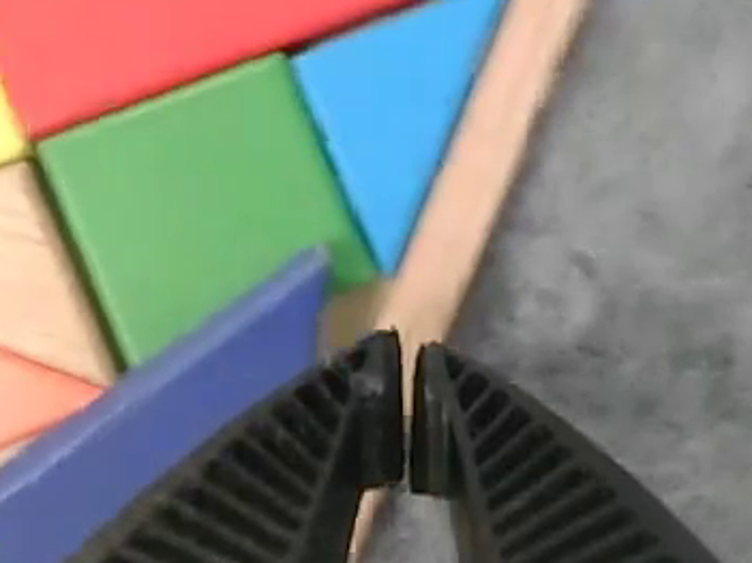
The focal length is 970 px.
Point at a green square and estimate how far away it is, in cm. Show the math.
Location: (200, 200)
Edges: (80, 256), (326, 164)
Apparent size = √((326 − 80)² + (256 − 164)²) = 263 px
Actual size ≈ 3.6 cm
Depth = focal length × actual size / apparent size = 970 × 3.6 / 263 = 13.3 cm
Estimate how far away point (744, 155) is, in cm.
15.8
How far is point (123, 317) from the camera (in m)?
0.13
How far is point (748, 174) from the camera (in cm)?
15.8
